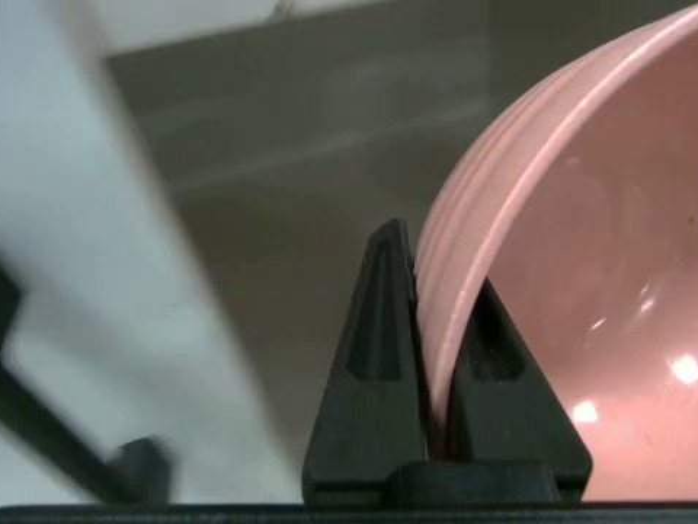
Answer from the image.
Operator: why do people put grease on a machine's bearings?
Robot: it cuts down friction and wear so the parts turn smoothly.
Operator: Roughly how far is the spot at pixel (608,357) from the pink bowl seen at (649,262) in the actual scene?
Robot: 3.6 cm
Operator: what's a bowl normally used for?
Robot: it's normally used for holding or serving food.
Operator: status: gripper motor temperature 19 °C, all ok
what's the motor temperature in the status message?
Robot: 19 °c
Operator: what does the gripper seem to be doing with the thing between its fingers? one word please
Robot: gripping
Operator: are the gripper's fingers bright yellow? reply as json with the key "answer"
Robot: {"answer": "no"}
